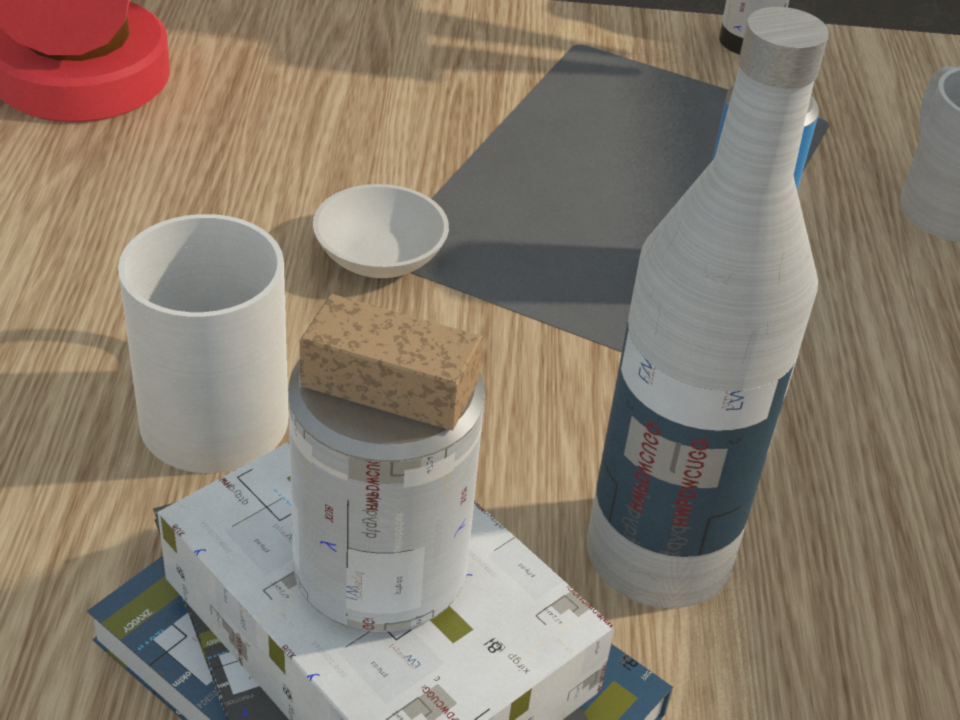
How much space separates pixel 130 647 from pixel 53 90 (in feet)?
1.517

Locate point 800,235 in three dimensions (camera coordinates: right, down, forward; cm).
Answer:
(13.0, -5.1, 56.9)

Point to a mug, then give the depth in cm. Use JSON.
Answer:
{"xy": [207, 358], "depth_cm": 68.3}

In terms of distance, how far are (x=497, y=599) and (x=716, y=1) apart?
7.318 ft

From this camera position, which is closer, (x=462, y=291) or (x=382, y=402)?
(x=382, y=402)

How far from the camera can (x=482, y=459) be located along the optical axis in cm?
76.0

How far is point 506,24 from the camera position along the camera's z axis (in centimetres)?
110.8

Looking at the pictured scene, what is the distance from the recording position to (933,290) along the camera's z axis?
2.943 feet

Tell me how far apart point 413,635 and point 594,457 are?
8.69 inches

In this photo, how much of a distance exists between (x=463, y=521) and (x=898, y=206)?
1.749 ft

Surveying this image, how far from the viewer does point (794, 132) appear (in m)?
0.536

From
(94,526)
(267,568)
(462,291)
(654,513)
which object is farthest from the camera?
(462,291)

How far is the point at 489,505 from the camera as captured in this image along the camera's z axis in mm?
736

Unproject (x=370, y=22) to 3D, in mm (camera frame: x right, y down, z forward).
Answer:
(-86, -264, 1096)

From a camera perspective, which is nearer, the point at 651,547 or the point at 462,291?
the point at 651,547

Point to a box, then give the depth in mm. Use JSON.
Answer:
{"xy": [348, 673], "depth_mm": 559}

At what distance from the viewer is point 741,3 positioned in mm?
1074

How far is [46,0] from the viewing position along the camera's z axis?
0.911 meters

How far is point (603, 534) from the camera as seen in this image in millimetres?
690
